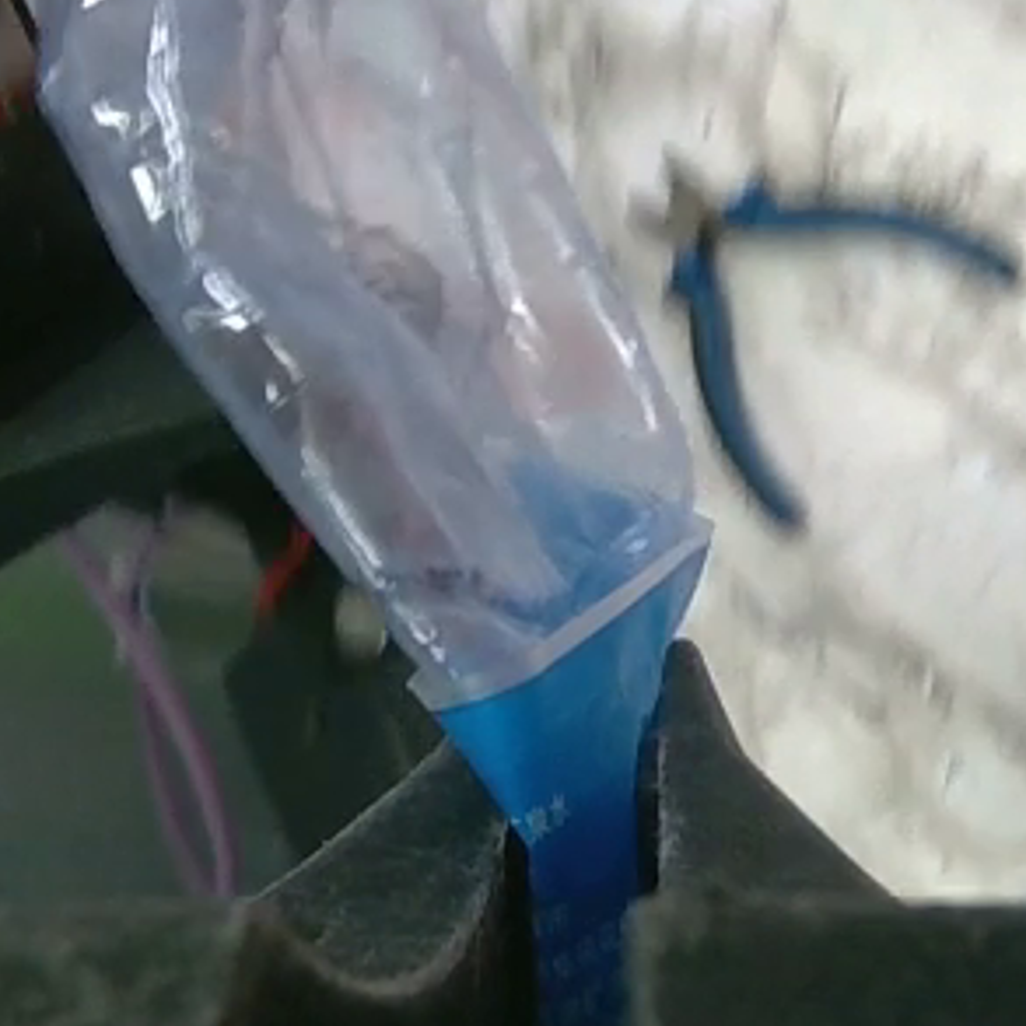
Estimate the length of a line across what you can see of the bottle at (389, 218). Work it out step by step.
Physical span ≈ 3.5 cm
Opposite edges: (164, 325), (547, 144)
Apparent span = √((547 − 164)² + (325 − 144)²) = 424 px
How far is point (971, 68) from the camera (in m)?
0.477
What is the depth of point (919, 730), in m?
0.421
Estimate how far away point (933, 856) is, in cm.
40.9
